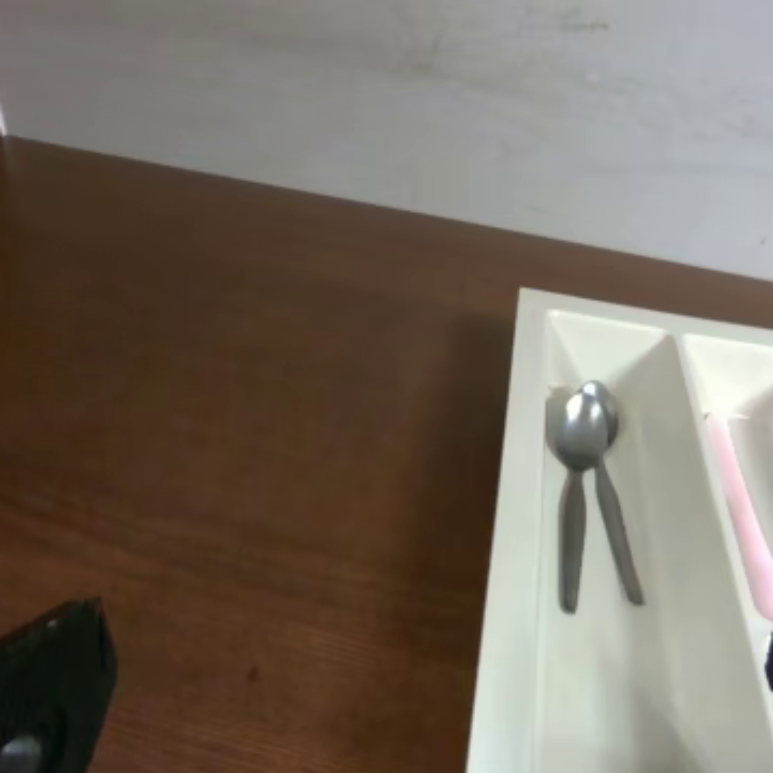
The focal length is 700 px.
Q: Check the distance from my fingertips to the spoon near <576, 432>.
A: approx 291 mm
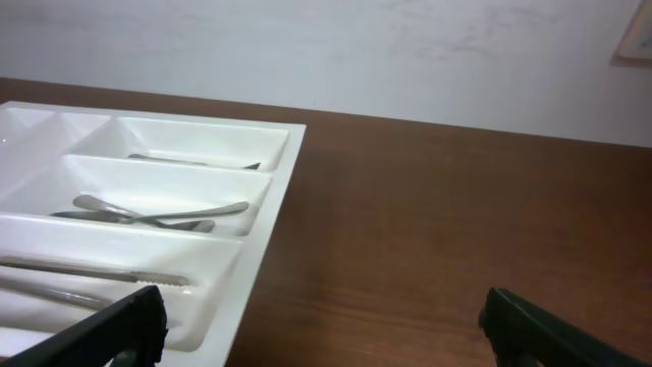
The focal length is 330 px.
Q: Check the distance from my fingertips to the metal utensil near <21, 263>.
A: approx 348 mm
